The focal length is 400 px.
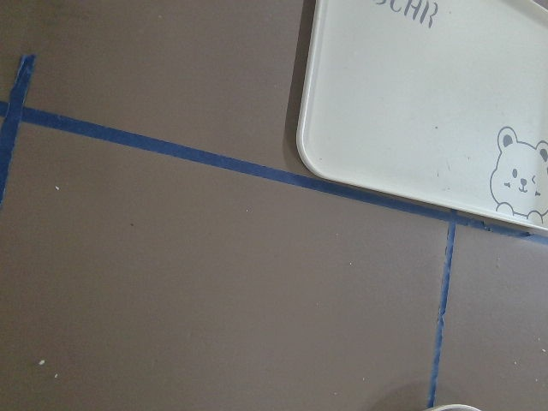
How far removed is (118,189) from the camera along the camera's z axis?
0.281 meters

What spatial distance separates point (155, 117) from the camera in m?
0.293

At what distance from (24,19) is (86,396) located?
0.835 feet

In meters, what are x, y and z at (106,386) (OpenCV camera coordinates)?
(-0.116, 0.124, 0.275)

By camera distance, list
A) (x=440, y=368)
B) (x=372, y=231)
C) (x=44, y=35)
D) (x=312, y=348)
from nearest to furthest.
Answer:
(x=44, y=35) → (x=312, y=348) → (x=372, y=231) → (x=440, y=368)

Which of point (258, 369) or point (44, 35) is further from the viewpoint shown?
point (258, 369)

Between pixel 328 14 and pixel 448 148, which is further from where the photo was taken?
pixel 448 148

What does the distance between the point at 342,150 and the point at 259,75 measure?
98 millimetres

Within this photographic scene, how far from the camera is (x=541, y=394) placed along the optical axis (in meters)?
0.481

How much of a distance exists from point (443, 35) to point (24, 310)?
0.447 meters

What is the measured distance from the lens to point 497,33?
0.452 metres

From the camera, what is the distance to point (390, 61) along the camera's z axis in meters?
0.385

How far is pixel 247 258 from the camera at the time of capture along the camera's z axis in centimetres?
32.1

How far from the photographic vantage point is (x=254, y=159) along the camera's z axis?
0.326 meters

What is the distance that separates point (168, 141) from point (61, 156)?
0.072 meters

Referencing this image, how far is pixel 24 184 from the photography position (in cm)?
25.7

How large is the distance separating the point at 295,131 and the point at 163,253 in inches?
5.85

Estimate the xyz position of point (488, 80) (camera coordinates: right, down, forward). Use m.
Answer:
(0.239, -0.143, 0.444)

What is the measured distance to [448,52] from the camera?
0.418 meters

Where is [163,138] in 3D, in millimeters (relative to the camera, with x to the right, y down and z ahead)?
(-82, -52, 295)

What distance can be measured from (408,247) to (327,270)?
0.316 feet

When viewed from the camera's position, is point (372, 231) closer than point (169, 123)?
No

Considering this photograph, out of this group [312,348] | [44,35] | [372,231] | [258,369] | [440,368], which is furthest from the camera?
[440,368]
